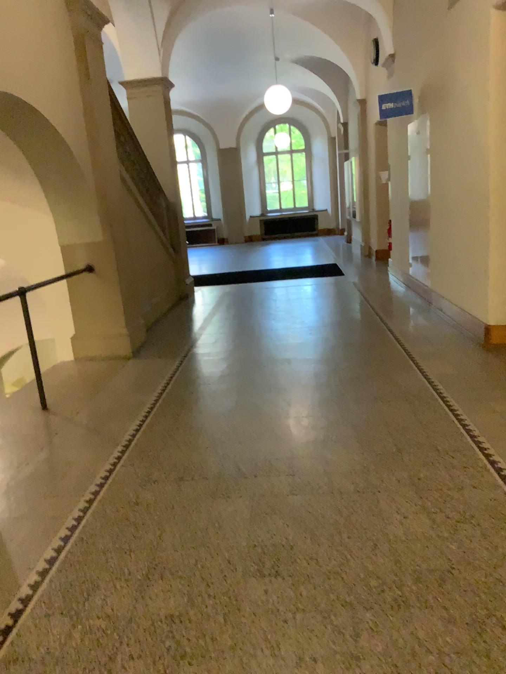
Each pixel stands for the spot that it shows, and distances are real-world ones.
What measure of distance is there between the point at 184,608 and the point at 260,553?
0.41 metres

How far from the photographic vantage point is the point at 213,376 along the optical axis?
186 inches

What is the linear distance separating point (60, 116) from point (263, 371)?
2731 millimetres

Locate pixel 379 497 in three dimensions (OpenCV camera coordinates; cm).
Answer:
(61, 80, 269)

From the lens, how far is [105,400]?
4.41 meters

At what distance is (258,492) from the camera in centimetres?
285

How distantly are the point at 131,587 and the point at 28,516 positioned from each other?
87cm

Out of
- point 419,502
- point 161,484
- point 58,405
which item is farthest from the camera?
point 58,405

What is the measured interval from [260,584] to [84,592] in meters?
0.69

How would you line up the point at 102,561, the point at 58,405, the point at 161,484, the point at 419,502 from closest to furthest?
the point at 102,561 < the point at 419,502 < the point at 161,484 < the point at 58,405

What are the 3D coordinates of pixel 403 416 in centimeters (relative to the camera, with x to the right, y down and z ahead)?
(97, 55, 360)

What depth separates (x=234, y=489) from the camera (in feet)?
9.48

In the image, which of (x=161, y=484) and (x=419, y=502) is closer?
(x=419, y=502)

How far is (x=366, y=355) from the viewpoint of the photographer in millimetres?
4867

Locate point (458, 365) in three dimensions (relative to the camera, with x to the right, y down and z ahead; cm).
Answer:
(161, 28, 438)

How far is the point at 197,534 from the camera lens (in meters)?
2.53

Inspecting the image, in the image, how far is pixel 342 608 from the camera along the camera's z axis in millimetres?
2004

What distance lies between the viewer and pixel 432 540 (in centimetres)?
233

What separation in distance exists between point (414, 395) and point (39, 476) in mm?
2477

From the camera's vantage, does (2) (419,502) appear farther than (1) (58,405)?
No

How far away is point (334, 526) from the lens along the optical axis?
2.50 metres

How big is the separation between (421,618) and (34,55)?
4.36 metres
